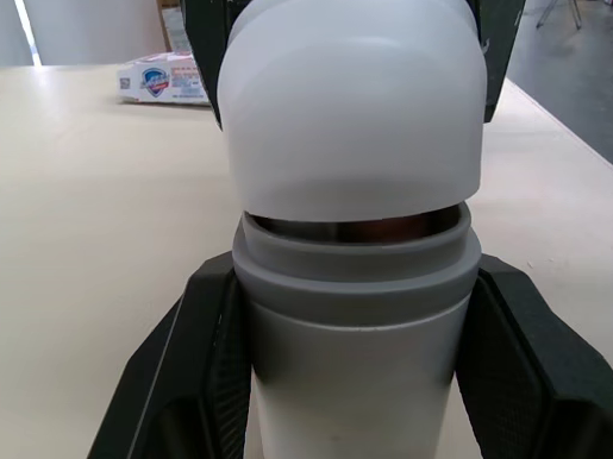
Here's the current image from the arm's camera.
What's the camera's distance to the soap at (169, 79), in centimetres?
41.2 cm

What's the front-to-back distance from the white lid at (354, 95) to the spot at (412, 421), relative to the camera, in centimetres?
2.1 cm

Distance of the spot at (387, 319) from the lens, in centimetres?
6.7 cm

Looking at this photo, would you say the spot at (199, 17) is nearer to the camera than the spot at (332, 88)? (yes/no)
no

